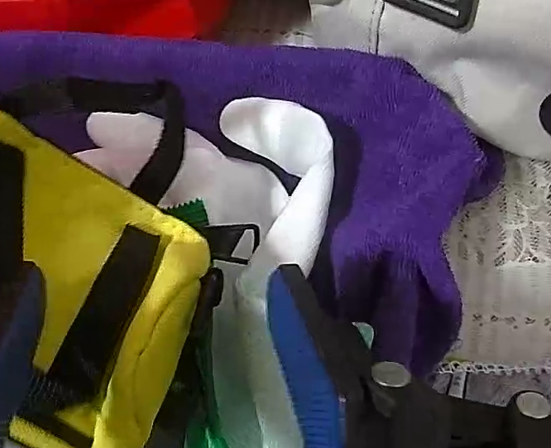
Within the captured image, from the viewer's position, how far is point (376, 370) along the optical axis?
0.09 m

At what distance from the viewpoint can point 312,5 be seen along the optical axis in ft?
0.71

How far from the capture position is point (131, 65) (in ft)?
0.60

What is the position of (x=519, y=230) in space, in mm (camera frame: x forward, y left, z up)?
(183, -96, -6)

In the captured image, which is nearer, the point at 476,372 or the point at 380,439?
the point at 380,439

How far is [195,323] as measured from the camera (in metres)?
0.14

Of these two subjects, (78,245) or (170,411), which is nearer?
(78,245)

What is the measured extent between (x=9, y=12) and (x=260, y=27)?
0.12 m

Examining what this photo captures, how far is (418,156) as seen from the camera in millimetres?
152

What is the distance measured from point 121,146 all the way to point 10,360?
0.402ft

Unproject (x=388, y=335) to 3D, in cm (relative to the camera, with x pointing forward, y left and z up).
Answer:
(13.6, -3.2, -3.1)

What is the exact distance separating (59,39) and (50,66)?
0.042ft

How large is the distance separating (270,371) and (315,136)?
0.07 meters

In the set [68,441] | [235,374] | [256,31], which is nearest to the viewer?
[68,441]

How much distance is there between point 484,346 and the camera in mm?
166

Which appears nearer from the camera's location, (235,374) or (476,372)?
(235,374)

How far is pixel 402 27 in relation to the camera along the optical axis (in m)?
0.16

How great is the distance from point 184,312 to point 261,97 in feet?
0.28

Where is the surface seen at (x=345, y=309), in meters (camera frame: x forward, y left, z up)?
(0.148, -0.021, -0.025)

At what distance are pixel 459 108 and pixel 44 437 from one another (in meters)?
0.16

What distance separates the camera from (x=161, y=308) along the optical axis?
0.12 meters

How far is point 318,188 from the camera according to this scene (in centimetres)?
15.9

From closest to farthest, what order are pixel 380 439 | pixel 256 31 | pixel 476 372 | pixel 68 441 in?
pixel 380 439, pixel 68 441, pixel 476 372, pixel 256 31
